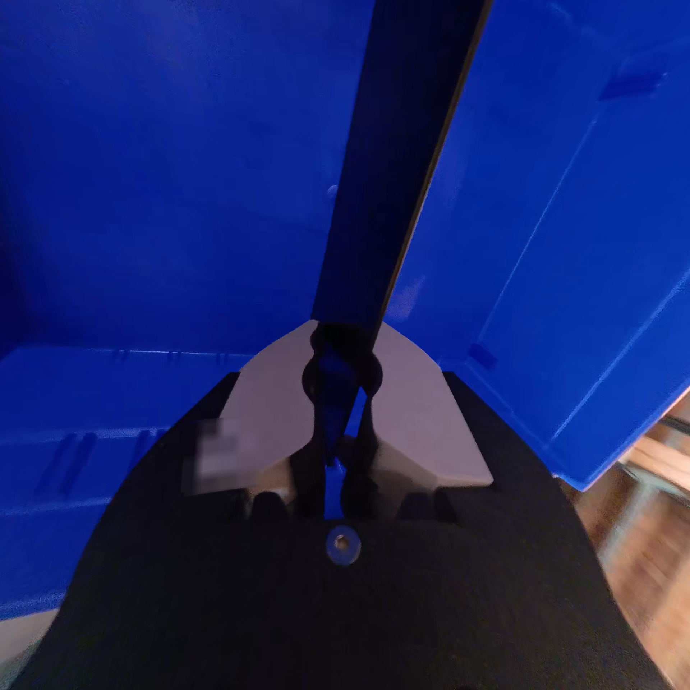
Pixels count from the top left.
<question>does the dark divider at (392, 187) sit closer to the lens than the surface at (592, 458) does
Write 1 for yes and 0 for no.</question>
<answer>1</answer>
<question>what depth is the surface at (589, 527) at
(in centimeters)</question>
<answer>474.8</answer>
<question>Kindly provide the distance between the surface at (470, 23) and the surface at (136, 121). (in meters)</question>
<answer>0.113</answer>
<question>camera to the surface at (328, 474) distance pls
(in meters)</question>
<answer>0.125</answer>
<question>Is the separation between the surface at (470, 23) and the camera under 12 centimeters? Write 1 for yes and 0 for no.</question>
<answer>1</answer>
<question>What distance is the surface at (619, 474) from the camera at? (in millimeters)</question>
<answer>4517</answer>
